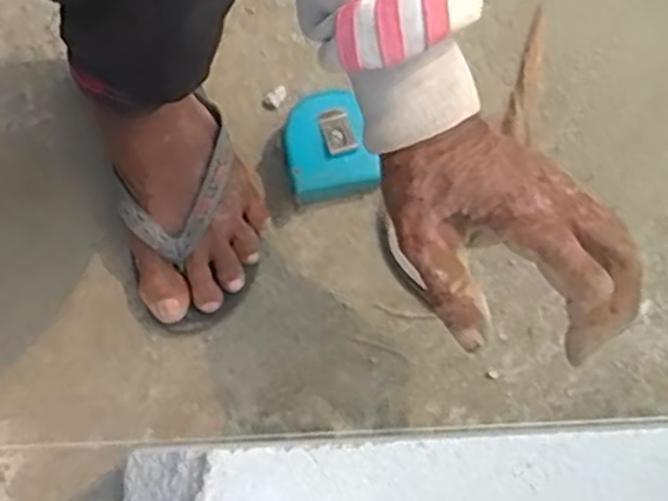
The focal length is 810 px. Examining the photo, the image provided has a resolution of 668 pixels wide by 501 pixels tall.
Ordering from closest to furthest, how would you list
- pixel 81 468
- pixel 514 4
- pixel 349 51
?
1. pixel 349 51
2. pixel 81 468
3. pixel 514 4

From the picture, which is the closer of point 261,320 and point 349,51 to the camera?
point 349,51

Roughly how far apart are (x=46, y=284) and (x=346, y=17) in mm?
335

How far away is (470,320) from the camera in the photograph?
0.407m

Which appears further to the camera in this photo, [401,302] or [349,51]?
[401,302]

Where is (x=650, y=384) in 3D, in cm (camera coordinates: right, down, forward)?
(23.2, 9.9, 61.9)

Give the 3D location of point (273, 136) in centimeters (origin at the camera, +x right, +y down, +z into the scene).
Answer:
(-4.8, -9.0, 63.2)

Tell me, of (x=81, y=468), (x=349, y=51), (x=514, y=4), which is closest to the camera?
(x=349, y=51)

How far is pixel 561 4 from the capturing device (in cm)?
67.5

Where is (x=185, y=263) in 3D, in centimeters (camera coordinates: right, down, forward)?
(-10.6, 0.9, 56.8)

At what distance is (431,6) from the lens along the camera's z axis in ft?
1.201

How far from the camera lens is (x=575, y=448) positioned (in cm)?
39.9

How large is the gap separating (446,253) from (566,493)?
0.125 m

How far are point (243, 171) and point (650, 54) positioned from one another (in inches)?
13.54

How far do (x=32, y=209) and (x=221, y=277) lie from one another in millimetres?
160

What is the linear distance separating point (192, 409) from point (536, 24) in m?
0.413

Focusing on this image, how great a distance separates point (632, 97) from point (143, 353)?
43.4cm

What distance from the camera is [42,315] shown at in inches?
22.99

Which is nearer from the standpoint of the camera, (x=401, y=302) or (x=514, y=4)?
(x=401, y=302)

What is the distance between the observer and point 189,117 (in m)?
0.572

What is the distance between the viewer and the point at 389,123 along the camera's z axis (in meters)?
0.407

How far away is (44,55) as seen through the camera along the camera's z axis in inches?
24.73

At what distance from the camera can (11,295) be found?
58.6 centimetres
